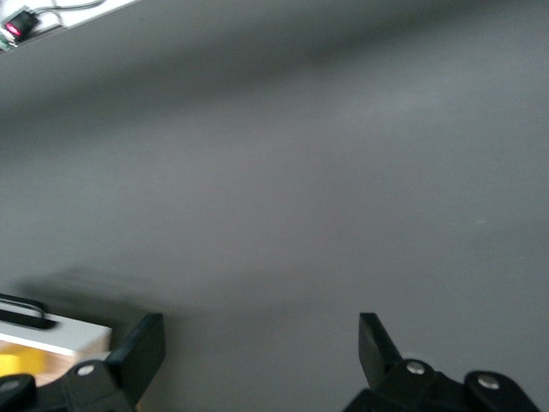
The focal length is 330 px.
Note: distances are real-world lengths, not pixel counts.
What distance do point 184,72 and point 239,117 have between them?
0.393 feet

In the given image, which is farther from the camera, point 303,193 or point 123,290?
point 123,290

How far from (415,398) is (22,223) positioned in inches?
29.70

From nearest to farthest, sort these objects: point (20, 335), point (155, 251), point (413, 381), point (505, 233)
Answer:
point (413, 381), point (20, 335), point (505, 233), point (155, 251)

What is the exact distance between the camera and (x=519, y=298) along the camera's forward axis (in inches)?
21.25

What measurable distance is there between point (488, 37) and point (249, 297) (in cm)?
56.6

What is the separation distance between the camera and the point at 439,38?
502mm

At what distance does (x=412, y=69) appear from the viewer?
513mm

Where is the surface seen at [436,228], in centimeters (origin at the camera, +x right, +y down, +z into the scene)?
(26.1, 3.5, 54.1)

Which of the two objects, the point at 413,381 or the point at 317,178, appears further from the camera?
the point at 317,178

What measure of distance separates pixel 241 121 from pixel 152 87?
16.7 cm

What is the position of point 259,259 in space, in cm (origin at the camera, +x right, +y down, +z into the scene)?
(-3.0, 9.2, 58.4)

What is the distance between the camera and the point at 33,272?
643 millimetres

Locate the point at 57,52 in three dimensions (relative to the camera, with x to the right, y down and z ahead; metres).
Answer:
(-0.386, -0.271, 0.577)

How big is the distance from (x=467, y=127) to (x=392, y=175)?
13.5 cm

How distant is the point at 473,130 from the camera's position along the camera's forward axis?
51.4 cm

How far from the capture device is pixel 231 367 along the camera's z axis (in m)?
0.620

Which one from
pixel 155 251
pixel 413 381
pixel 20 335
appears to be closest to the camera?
pixel 413 381

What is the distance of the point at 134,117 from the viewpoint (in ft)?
1.890

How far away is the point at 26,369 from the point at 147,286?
0.697ft

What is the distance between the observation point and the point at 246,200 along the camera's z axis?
57.2 centimetres

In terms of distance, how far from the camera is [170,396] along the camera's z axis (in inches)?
25.34

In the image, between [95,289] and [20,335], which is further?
[95,289]
